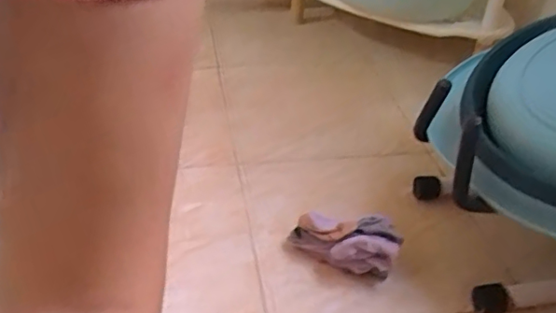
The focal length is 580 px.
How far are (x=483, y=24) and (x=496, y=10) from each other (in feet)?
0.109

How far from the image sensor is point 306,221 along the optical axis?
0.672m

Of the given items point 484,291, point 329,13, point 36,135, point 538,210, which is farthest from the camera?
point 329,13

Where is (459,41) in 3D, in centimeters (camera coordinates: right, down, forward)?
(34.0, -21.5, 105.3)

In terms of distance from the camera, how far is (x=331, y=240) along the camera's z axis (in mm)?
660

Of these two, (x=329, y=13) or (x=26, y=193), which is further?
(x=329, y=13)

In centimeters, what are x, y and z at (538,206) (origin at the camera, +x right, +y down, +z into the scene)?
(24.9, 4.8, 53.9)

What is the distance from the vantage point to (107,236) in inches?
8.93

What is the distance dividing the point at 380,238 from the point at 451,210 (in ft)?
0.622

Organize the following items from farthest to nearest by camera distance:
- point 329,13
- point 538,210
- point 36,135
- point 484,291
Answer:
point 329,13, point 484,291, point 538,210, point 36,135

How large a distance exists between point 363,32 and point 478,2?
0.277 meters

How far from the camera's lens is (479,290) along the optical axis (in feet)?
2.066

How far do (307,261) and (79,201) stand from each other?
0.491 meters

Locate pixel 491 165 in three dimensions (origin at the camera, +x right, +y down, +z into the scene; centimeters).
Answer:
(22.0, 1.0, 58.3)

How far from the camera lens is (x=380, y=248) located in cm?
63.8

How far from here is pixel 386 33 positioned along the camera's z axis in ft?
3.904

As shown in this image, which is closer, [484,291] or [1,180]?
[1,180]

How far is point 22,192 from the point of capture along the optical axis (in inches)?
9.04

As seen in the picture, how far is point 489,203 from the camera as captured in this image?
0.581 m

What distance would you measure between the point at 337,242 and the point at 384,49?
640mm

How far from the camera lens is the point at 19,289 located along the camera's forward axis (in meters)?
0.236

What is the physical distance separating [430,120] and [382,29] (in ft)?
1.937

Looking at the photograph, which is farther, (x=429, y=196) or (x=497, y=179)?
(x=429, y=196)
